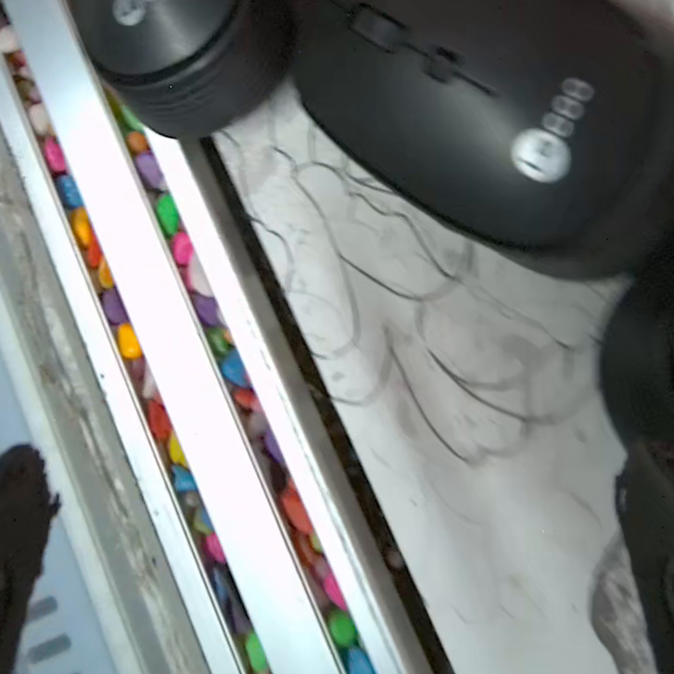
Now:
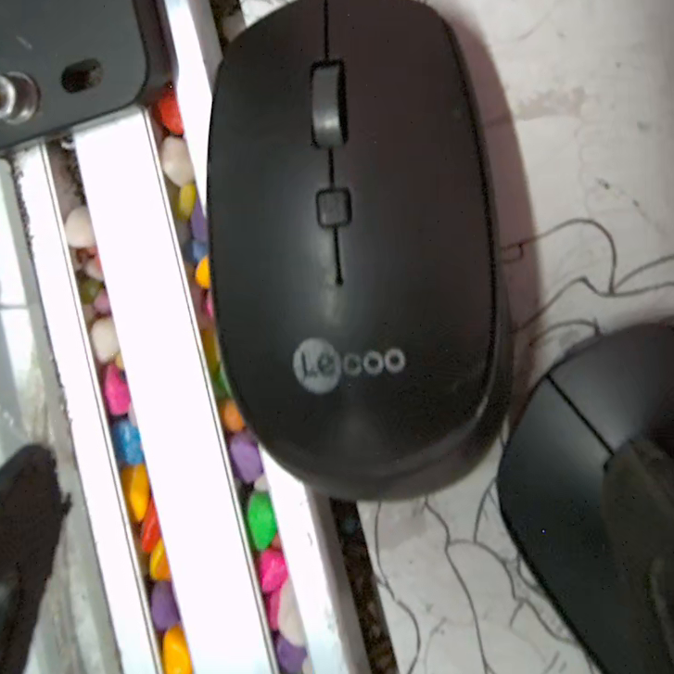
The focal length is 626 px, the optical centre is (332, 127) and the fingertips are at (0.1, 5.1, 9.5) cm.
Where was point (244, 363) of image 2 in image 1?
[90, 34]
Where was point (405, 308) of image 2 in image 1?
out of view
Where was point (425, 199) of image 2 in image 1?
out of view
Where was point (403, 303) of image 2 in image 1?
out of view
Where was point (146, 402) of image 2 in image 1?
[73, 149]
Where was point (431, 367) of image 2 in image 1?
out of view
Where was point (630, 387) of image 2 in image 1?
out of view
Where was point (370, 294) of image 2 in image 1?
out of view
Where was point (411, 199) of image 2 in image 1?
out of view
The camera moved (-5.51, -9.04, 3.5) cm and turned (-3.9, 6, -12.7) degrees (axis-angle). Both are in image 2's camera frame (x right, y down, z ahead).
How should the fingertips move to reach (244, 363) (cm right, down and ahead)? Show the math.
In image 1: (90, 34)
Lens distortion: small
Corrected for the turn = (90, 34) rotated by (3.9, -6, 12.7) degrees = (41, -77)
Disparity in y = -77 - 363 = -440 px
Pixels from centre = -77 - 127 = -204 px
Depth = (focal length * move down - pixels from centre * move ahead) / disparity = (626 * (-9.04) - (-204) * 3.5) / (-440) = (-5659.04 - (-714)) / (-440) = -4945.04 / (-440) = 11.2 cm
Right of the camera ≈ -1.6 cm
Down from the camera ≈ 3.9 cm
From the fingertips = (right, down, depth) - fingertips = (-1.6, 3.9, 11.2) - (0.1, 5.1, 9.5) = (-1.7, -1.2, 1.7) cm
Between the fingers? no
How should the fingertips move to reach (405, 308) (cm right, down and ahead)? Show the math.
In image 1: out of view, so can't triangulate
Depth by eye ≈ 11.0 cm
Right of the camera ≈ 1.3 cm
Down from the camera ≈ 3.0 cm
From the fingertips = (right, down, depth) - fingertips = (1.3, 3.0, 11.0) - (0.1, 5.1, 9.5) = (1.2, -2.1, 1.5) cm
Between the fingers? no
